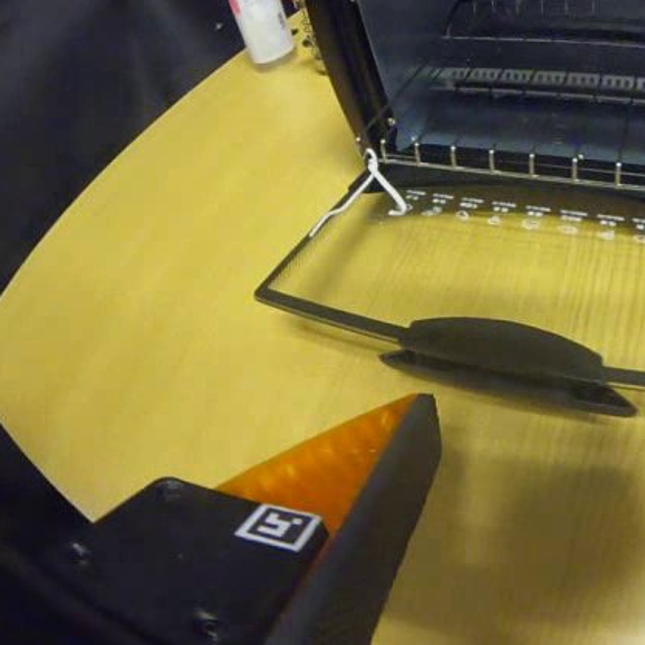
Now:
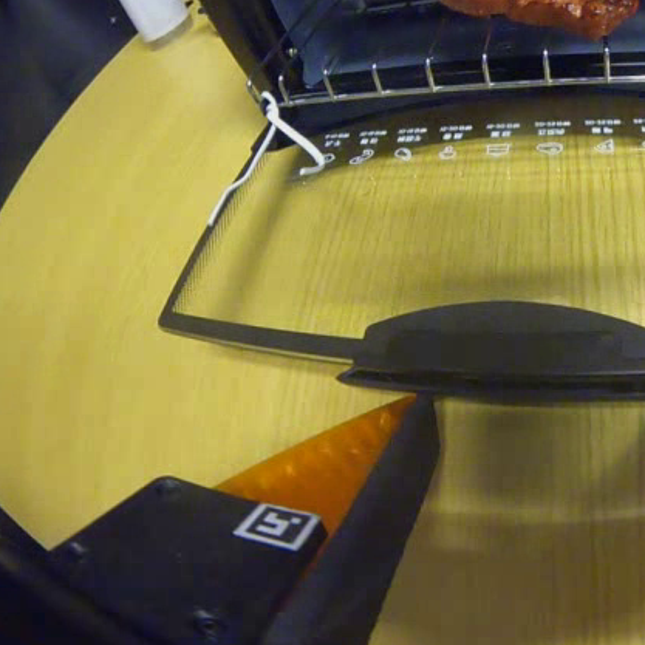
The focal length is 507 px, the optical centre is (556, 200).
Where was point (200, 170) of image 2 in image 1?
[300, 193]
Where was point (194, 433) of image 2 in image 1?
[251, 389]
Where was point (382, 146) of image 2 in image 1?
[448, 206]
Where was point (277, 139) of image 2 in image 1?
[372, 186]
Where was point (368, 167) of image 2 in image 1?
[435, 220]
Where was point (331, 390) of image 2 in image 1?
[372, 375]
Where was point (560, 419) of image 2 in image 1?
[529, 422]
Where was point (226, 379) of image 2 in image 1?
[291, 354]
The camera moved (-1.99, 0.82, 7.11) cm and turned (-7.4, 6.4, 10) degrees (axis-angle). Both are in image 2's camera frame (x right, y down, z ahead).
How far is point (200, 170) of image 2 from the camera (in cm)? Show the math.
Same point in image 1: (300, 193)
Lens distortion: too large to triangulate
Depth ≈ 24.7 cm
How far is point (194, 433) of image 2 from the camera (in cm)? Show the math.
Same point in image 1: (251, 389)
Lens distortion: too large to triangulate
Depth ≈ 14.6 cm
